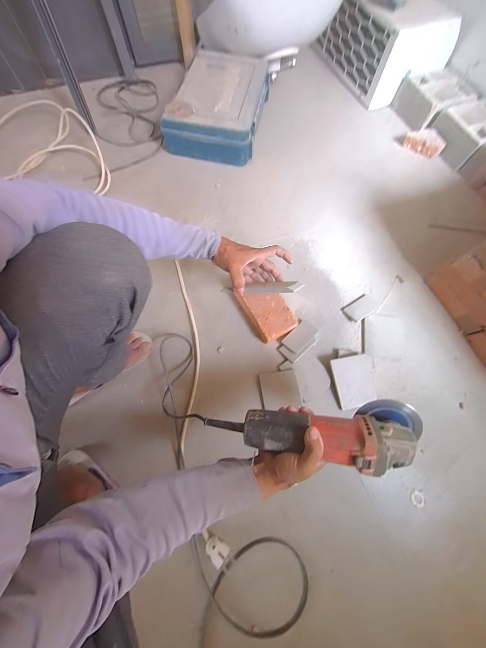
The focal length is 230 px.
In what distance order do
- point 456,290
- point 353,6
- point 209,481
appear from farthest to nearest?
point 353,6, point 456,290, point 209,481

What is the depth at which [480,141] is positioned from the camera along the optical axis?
762mm

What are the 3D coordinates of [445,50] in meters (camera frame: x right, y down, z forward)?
(0.747, -1.013, 0.846)

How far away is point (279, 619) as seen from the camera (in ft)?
1.405

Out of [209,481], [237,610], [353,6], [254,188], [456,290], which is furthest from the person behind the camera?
[353,6]

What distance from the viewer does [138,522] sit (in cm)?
27.2

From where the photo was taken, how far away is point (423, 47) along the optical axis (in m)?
0.835

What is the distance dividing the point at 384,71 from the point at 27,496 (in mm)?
1492

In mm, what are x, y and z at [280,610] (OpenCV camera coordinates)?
(71, 543, 433)

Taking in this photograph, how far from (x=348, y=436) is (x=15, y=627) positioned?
353mm

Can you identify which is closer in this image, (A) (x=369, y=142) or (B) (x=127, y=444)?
(B) (x=127, y=444)

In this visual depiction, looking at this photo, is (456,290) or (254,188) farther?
(254,188)

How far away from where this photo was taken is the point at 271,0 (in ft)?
2.388

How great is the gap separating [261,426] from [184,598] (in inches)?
17.29

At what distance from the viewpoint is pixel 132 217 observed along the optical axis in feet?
1.138

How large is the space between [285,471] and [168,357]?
15.37 inches

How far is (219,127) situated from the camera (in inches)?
28.96

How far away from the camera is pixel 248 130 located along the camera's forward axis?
29.40 inches

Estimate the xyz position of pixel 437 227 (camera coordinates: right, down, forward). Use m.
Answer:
(0.646, -0.320, 0.762)

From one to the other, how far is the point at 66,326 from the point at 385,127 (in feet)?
4.246

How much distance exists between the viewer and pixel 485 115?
821mm

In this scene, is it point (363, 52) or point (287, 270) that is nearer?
point (287, 270)

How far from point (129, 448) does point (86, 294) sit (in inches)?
17.68
